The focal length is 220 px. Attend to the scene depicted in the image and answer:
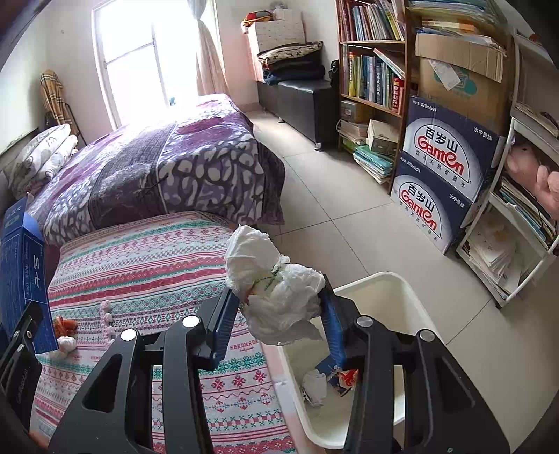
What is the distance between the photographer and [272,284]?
95mm

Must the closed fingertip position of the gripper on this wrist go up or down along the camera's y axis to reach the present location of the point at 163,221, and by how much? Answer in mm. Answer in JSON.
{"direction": "up", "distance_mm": 51}

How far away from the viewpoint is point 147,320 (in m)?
0.280

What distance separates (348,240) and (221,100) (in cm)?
111.2

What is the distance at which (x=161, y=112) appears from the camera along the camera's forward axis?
126.1cm

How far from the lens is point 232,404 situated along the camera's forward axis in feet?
0.637

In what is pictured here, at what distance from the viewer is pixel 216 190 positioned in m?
0.521

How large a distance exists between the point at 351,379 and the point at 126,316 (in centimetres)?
46.1

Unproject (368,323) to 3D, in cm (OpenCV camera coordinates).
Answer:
(3.3, 3.6, 7.0)

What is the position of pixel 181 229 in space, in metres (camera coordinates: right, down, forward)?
(-0.211, 0.004, 0.433)

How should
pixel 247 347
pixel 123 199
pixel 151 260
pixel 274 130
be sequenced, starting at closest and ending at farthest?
pixel 247 347 → pixel 151 260 → pixel 123 199 → pixel 274 130

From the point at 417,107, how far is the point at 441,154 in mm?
182

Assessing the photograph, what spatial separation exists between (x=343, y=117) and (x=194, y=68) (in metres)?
1.806

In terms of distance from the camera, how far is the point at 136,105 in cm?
181.2

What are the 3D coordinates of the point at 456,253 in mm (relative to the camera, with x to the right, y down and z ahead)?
(672, 96, 608)

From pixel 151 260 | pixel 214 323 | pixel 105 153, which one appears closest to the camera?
pixel 214 323

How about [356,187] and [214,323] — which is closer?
[214,323]

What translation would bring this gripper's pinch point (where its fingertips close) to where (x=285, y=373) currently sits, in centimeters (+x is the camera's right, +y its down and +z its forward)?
(0.6, 14.4, 9.5)

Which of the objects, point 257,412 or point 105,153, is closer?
point 257,412

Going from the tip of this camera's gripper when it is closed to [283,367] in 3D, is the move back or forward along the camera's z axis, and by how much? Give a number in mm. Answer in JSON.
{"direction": "forward", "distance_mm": 101}

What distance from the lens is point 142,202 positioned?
0.486 m

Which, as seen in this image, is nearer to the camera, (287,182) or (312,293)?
(312,293)

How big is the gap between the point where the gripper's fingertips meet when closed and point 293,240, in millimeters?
615

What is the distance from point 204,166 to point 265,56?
1.438 metres

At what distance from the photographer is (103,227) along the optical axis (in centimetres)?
47.2

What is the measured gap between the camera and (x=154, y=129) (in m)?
0.828

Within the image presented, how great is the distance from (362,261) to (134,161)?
31.27 inches
